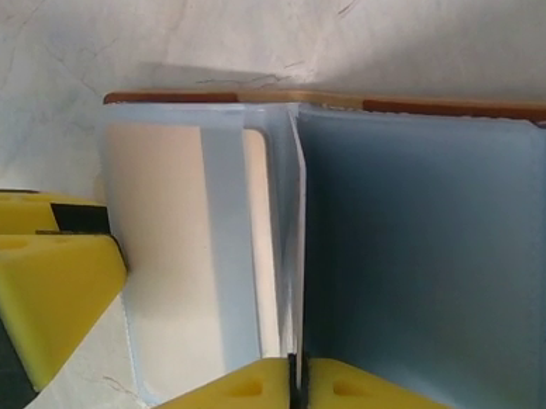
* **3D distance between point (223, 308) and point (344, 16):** 8 centimetres.
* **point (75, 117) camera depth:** 20 centimetres.
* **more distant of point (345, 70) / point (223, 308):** Point (223, 308).
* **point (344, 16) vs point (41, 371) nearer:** Point (344, 16).
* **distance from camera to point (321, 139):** 12 centimetres.
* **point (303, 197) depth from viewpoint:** 12 centimetres.
